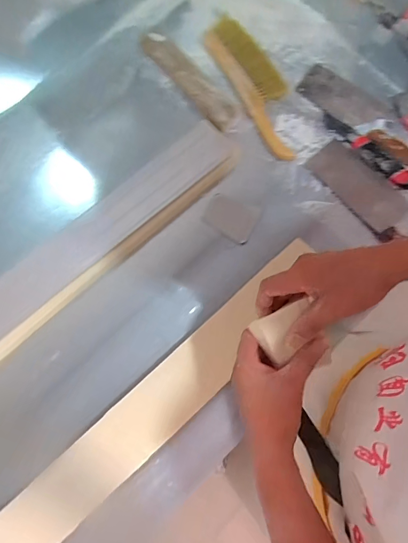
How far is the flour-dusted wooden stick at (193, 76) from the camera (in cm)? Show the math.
Edge pixels: (144, 34), (232, 125)
True size across the view ≈ 26.1 cm
Size in the image = √((232 - 144)² + (125 - 34)²) = 127 px
Focal length ≈ 350 px
Distance = focal length × true size / size in the image = 350 × 26.1 / 127 = 71.9 cm
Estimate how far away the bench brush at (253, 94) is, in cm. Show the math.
Edge pixels: (212, 24), (294, 158)
True size across the view ≈ 31.2 cm
Size in the image = √((294 - 212)² + (158 - 24)²) = 157 px
Distance = focal length × true size / size in the image = 350 × 31.2 / 157 = 69.6 cm
